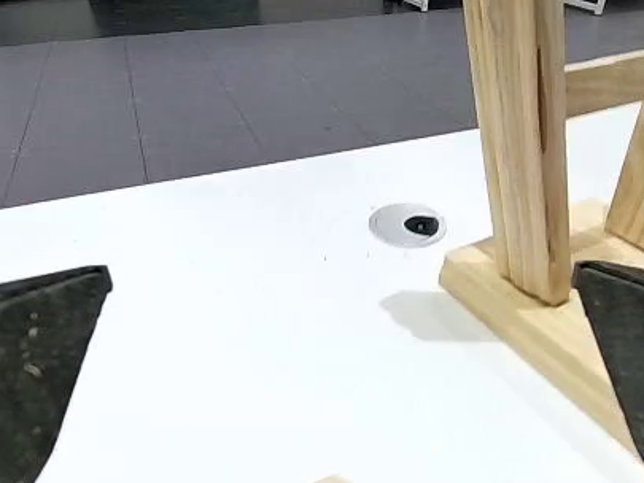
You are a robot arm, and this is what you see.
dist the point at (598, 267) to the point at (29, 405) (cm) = 9.7
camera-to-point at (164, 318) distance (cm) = 28.1
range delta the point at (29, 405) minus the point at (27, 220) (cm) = -29.5
